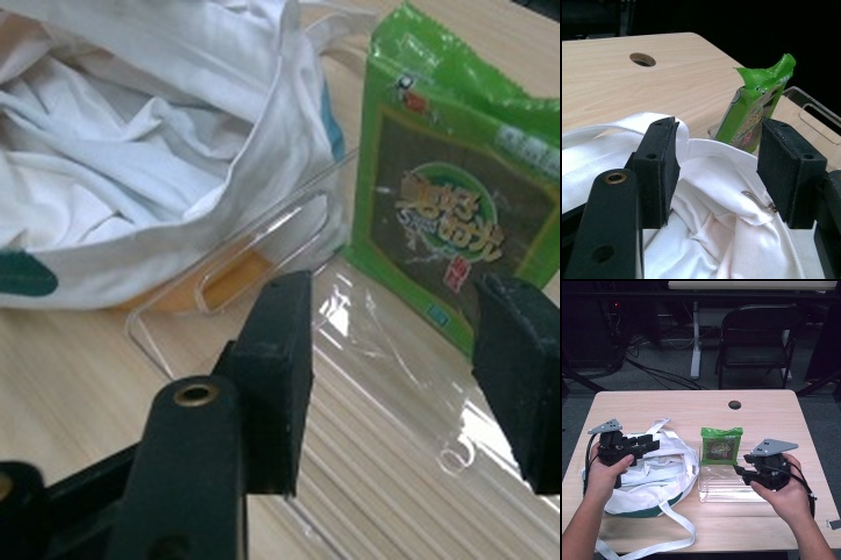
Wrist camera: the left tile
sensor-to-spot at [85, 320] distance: 30.4 centimeters.
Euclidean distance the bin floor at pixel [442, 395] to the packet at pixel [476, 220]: 10.2 centimeters.
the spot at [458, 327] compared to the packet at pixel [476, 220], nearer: The packet at pixel [476, 220].
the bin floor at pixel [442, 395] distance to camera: 25.8 centimeters.
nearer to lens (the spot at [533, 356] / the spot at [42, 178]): The spot at [533, 356].
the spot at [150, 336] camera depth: 29.4 centimeters.
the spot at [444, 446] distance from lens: 24.3 centimeters.
